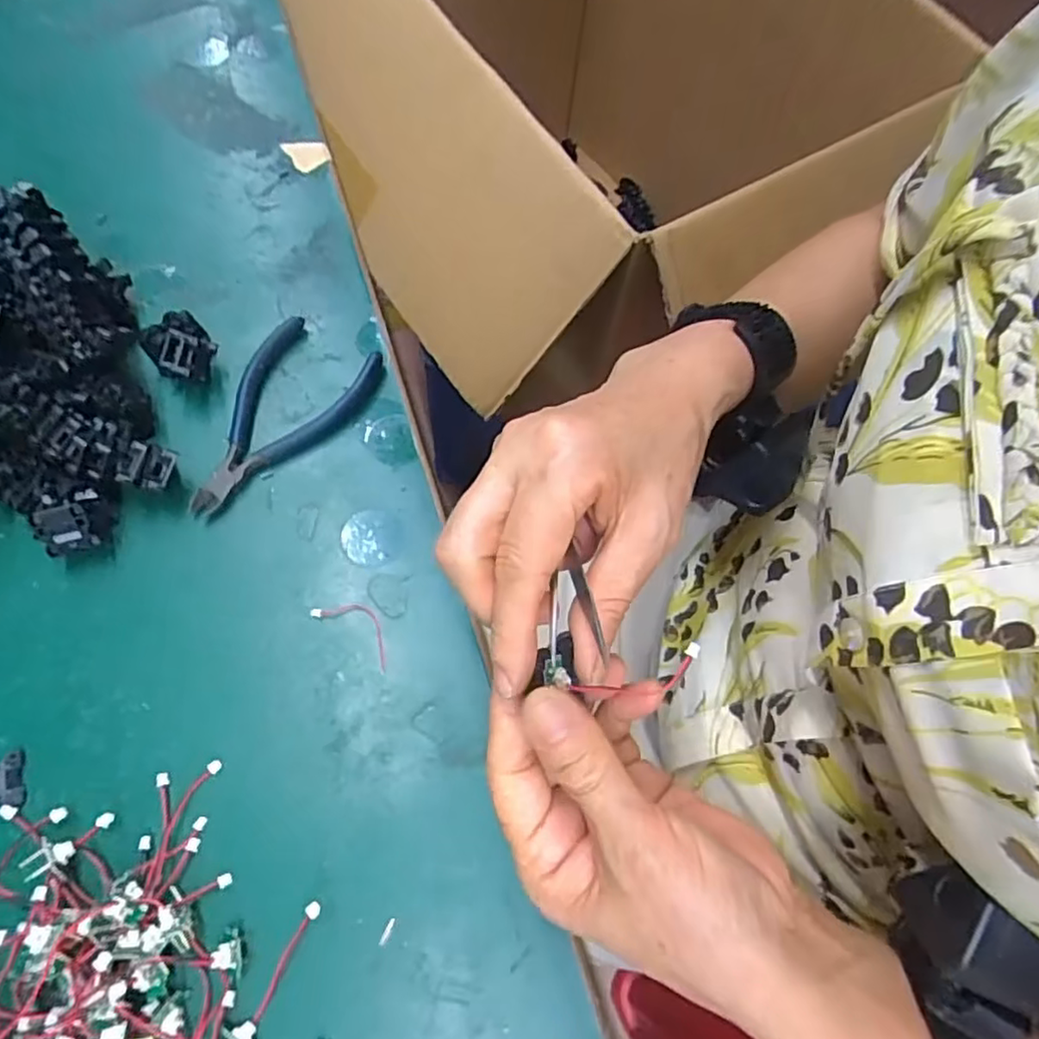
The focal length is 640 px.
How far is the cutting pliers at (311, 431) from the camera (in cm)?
32.8
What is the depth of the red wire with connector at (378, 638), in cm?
29.3
